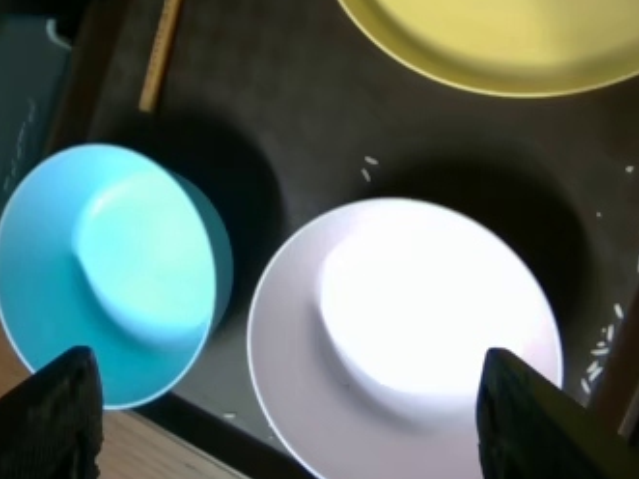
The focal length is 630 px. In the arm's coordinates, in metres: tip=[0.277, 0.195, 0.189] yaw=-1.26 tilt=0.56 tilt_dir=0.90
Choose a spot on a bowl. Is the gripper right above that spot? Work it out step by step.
Bowl: at (396, 290)
Going straight down, the gripper lands at: (425, 266)
Error right in the picture ≈ -0.012 m
Error up in the picture ≈ -0.011 m
Picture right, in the arm's axes = (cos(yaw), sin(yaw)) = (cos(-1.26), sin(-1.26)) = (0.306, -0.952)
Picture up, in the arm's axes = (-sin(yaw), cos(yaw)) = (0.952, 0.306)
Move = error right * picture right + error up * picture up = -0.012 * (0.306, -0.952) + (-0.011) * (0.952, 0.306) = (-0.014, 0.008) m
New position = tip + move = (0.277, 0.195) + (-0.014, 0.008) = (0.263, 0.203) m
Distance to move = sqrt((-0.014)^2 + 0.008^2) = 0.016 m
Lined up (within 0.02 m)? 0.016 < 0.02, so yes
